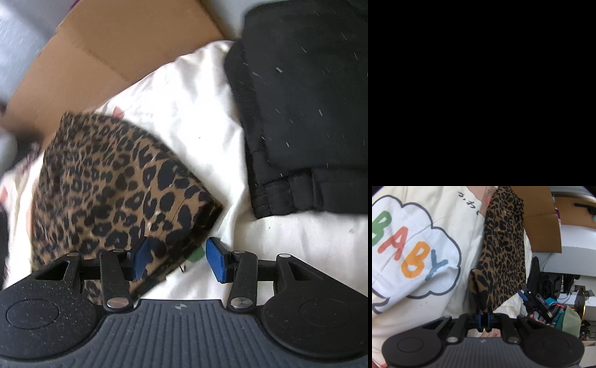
> Does the camera see the point at x=407, y=325 at a greater distance than the leopard garment at x=503, y=253?
No
> 410 millimetres — is the point at x=552, y=301 closer than that to the camera?
No
> Check: the point at x=461, y=254 nearer than 190 millimetres to camera?
Yes
> Which of the point at x=501, y=215 and the point at x=560, y=295 is at the greater distance from the camera?
point at x=560, y=295
> The point at x=409, y=241 is how far from the camera? [millimetres] Digits only.
89
> Could you estimate how far the point at x=483, y=237 is from the camera? [millimetres] Digits only.
195
> what's the real distance the leopard garment at x=503, y=253 to the point at x=560, y=295
[millimetres] Digits only.
1043
